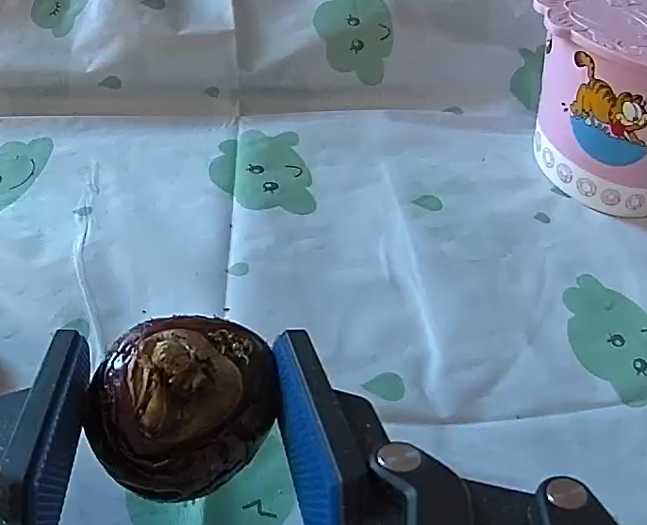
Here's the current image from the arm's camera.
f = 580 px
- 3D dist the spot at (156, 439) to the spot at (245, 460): 1.9 cm
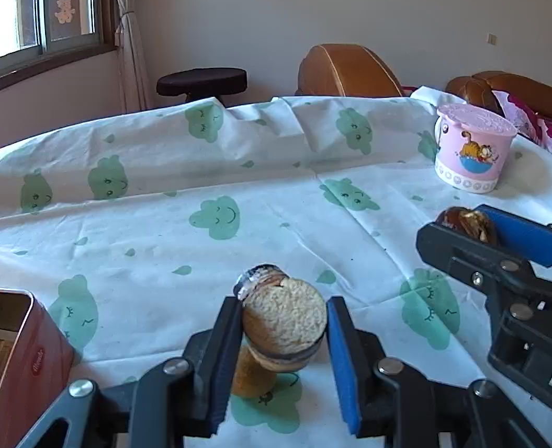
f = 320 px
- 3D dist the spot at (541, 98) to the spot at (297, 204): 293.4 cm
